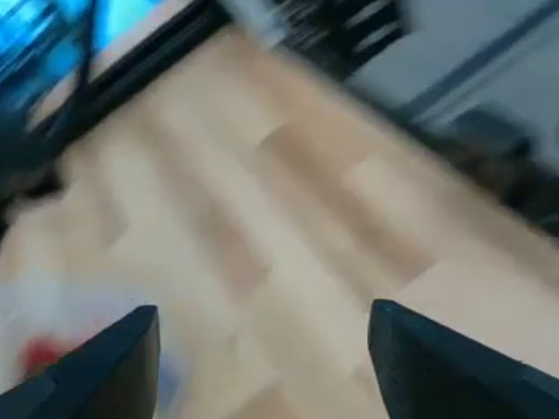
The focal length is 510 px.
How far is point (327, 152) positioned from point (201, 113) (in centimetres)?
17.9

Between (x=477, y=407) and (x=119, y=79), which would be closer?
(x=477, y=407)

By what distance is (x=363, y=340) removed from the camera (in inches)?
13.03

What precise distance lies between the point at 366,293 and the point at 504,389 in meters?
0.285

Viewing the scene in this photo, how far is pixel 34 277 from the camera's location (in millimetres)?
504

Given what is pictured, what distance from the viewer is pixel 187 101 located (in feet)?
1.931

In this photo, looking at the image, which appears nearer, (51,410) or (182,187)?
(51,410)

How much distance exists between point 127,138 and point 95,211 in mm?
108

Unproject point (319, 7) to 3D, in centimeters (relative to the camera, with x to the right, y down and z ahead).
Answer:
(4.9, -26.6, 70.2)

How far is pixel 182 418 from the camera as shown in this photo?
343 millimetres

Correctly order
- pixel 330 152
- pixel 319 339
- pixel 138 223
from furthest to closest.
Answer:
pixel 138 223, pixel 330 152, pixel 319 339

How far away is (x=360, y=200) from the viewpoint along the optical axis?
40.2cm

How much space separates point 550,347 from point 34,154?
0.297m

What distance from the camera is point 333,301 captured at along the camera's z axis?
1.169ft

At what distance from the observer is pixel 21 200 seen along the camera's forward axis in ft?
0.968

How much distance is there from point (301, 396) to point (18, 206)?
21.2cm

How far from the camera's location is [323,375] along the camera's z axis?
32.6 centimetres

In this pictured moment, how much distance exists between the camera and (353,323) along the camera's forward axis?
341 millimetres

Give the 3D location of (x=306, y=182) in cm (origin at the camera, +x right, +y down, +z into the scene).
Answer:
(2.1, -2.2, 43.5)

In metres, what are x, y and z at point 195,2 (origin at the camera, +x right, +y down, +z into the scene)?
(-0.114, -0.276, 0.689)

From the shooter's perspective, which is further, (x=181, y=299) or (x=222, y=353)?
(x=181, y=299)

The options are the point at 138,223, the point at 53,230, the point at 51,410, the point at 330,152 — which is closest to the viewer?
the point at 51,410

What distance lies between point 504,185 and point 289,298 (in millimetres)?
160
